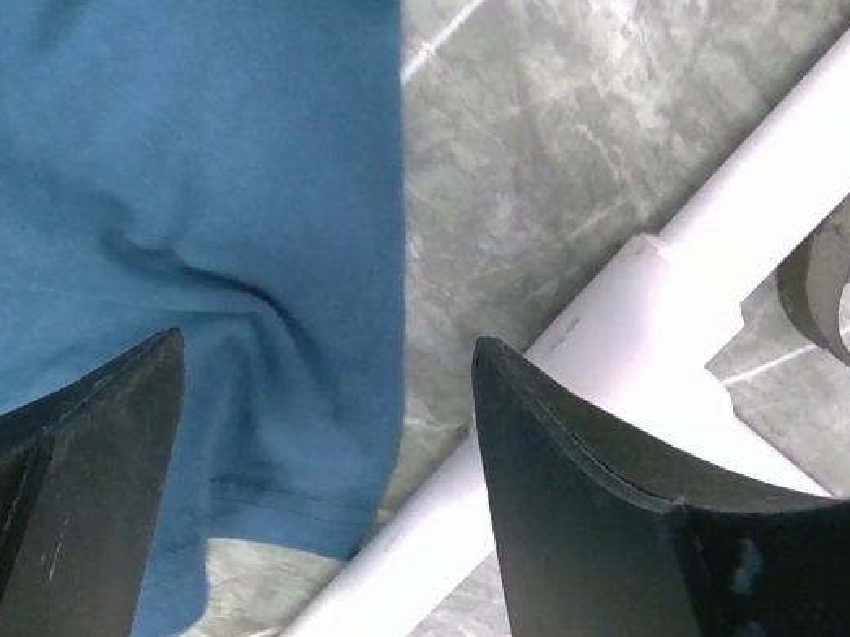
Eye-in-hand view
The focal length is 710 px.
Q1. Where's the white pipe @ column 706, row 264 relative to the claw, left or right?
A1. right

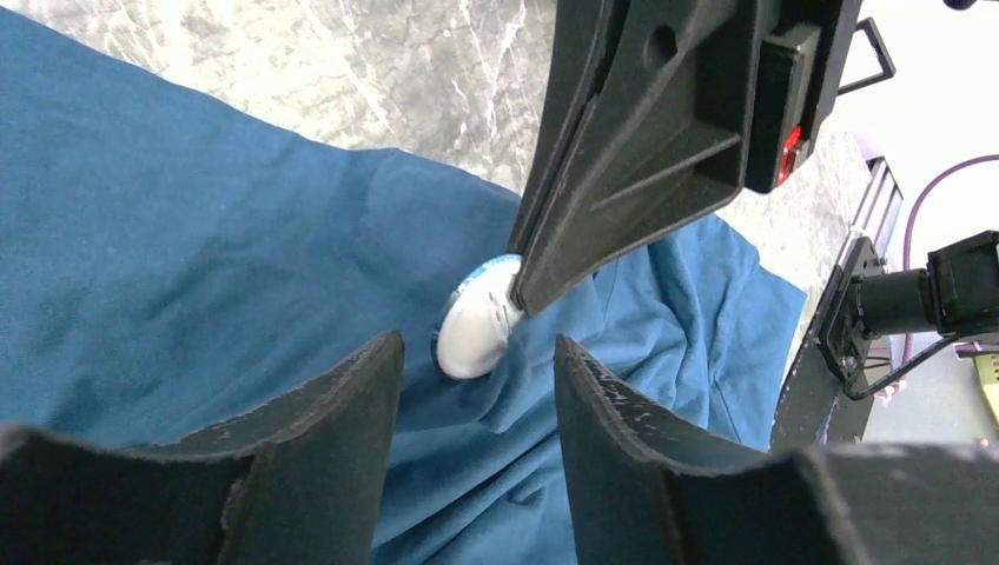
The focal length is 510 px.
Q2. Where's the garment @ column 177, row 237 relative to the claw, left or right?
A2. left

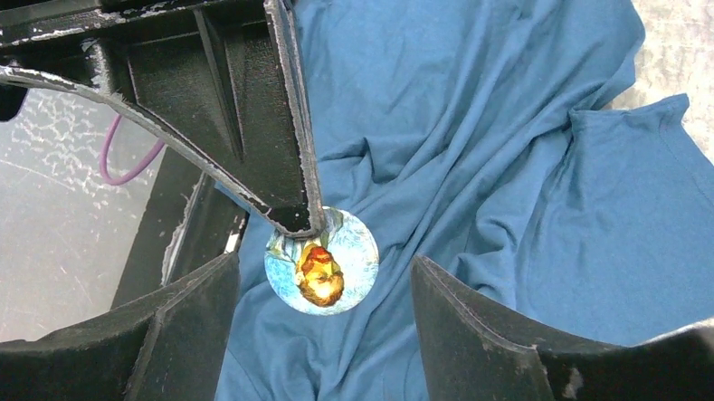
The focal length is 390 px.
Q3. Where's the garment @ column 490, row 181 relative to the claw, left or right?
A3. right

